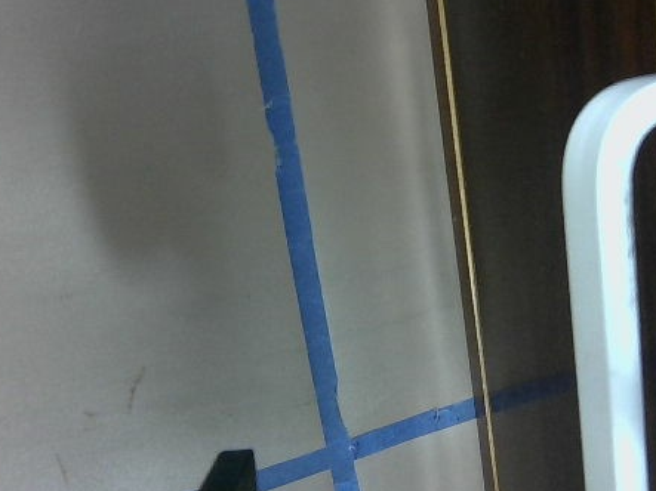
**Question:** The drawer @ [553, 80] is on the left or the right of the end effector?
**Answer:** right

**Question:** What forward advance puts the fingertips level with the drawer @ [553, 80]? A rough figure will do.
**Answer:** about 5 cm

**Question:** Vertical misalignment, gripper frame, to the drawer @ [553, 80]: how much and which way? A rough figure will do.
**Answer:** up: 9 cm

